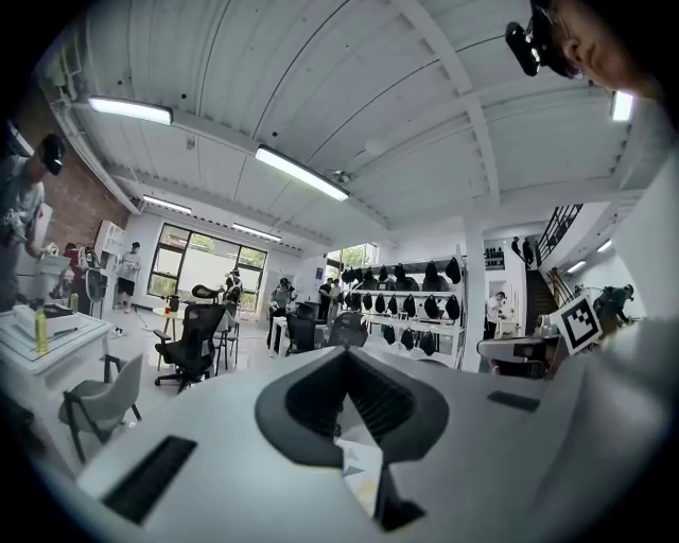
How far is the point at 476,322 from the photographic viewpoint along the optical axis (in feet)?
5.30

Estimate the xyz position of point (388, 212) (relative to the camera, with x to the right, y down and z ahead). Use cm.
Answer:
(84.7, -102.7, 272.8)

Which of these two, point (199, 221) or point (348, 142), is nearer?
point (348, 142)

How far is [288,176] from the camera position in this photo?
2.08m

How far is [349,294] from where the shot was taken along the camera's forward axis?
2700mm

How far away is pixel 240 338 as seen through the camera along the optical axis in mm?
3010

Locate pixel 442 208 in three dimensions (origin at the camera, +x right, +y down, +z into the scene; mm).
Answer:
(1614, -980, 2219)

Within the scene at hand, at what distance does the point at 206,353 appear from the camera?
1178 millimetres

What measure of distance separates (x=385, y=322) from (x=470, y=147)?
2325 millimetres

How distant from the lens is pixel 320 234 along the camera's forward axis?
4.10m

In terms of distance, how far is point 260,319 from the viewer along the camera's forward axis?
4.04 meters

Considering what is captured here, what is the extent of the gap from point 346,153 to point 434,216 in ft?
5.52

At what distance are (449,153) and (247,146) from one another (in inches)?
87.24

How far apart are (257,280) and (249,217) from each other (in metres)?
1.90

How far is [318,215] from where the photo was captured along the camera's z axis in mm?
3163

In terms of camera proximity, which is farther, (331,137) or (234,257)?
(234,257)

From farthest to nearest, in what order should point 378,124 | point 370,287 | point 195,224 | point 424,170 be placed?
1. point 195,224
2. point 370,287
3. point 424,170
4. point 378,124

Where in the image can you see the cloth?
[360, 473]
